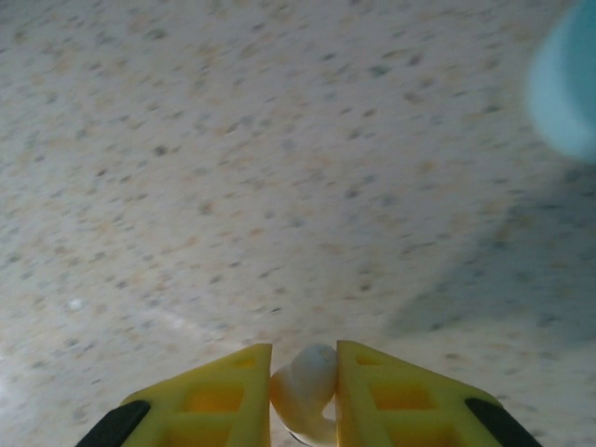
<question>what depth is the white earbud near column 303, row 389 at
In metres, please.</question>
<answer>0.085 metres</answer>
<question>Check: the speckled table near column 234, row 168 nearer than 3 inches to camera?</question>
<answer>nope</answer>
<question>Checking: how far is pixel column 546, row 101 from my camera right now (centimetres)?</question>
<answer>8.1 centimetres</answer>
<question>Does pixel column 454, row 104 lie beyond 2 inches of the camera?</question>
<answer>yep</answer>
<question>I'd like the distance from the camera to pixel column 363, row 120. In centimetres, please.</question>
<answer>10.3 centimetres</answer>
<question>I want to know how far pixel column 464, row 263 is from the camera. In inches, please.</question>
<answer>3.9 inches</answer>
